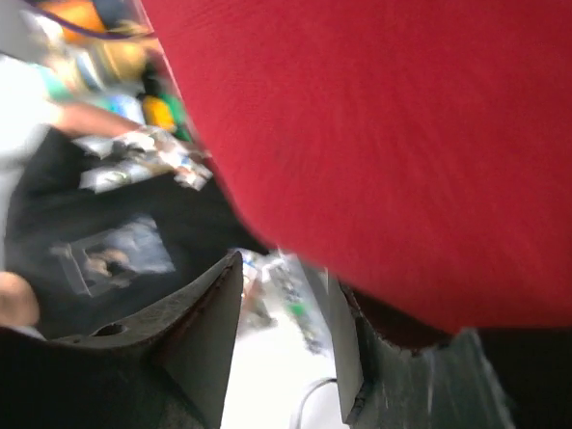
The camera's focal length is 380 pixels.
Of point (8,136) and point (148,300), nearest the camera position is point (148,300).
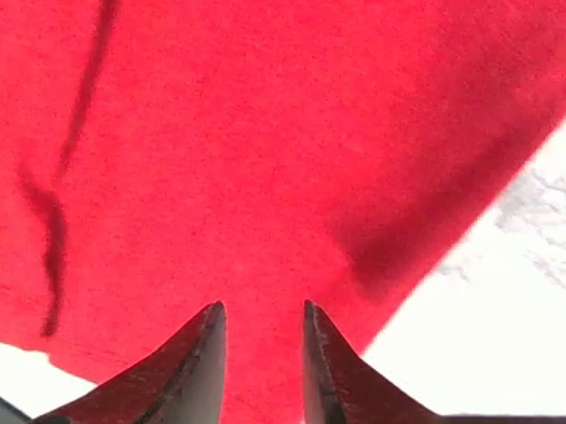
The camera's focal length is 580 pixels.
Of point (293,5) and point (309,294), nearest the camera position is point (293,5).
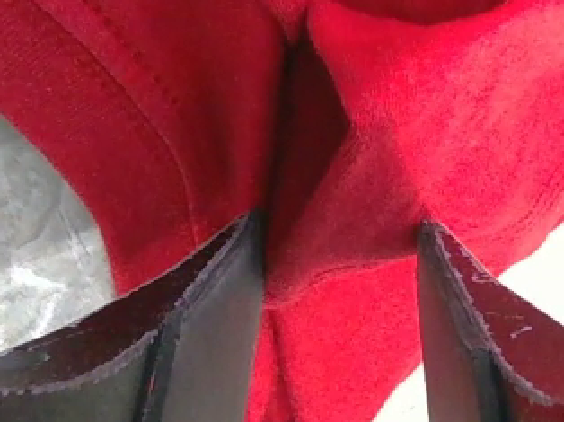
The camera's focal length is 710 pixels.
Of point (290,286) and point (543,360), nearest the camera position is point (543,360).
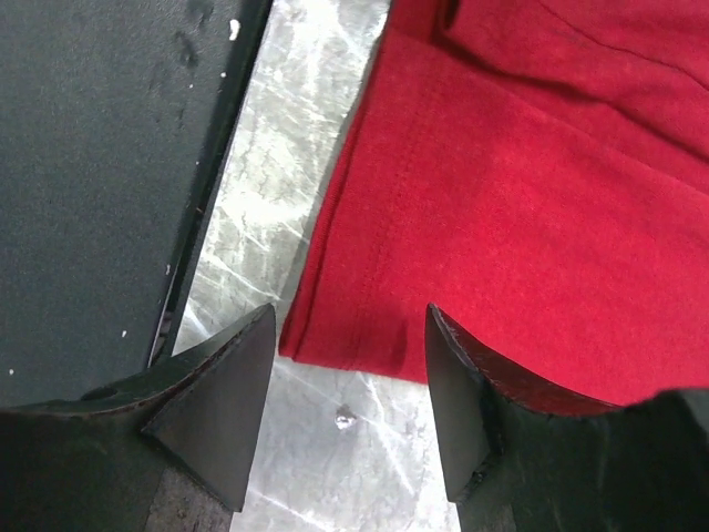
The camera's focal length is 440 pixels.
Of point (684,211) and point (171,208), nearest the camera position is point (171,208).
